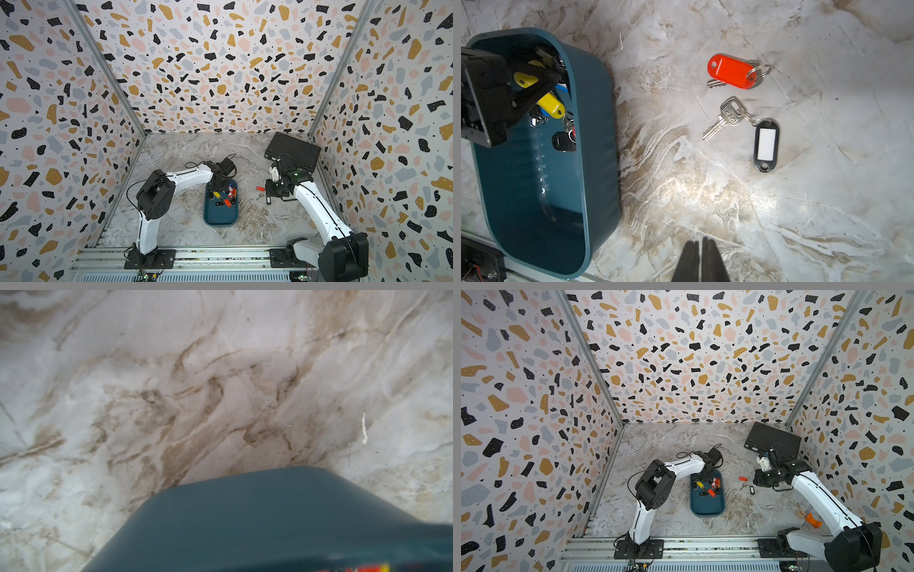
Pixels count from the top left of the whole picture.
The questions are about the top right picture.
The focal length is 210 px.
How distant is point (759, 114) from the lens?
0.646ft

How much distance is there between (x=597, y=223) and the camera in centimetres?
22.9

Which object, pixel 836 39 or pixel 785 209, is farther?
pixel 785 209

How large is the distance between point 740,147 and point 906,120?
135mm

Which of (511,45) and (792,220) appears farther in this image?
(511,45)

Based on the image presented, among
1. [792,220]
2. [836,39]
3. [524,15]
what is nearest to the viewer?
[836,39]

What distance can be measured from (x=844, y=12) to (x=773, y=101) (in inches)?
3.35

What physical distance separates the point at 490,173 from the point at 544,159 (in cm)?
5.6

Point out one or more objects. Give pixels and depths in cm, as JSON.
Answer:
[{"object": "yellow tag", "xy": [552, 103], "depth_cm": 27.7}, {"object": "black-tagged key", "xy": [766, 144], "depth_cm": 19.7}, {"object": "red-tagged key", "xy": [730, 71], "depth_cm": 19.5}]

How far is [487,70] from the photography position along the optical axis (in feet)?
0.561

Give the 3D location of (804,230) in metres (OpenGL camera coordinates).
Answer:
(0.116, -0.083, -0.203)

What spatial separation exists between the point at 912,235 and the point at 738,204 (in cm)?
14.8

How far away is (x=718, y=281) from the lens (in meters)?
0.069

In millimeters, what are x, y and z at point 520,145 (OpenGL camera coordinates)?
(-224, -5, -297)

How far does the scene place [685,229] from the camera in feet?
0.830

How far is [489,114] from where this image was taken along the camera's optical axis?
0.581 feet

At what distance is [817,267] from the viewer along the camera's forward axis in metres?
0.204

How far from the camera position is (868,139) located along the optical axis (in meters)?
0.168
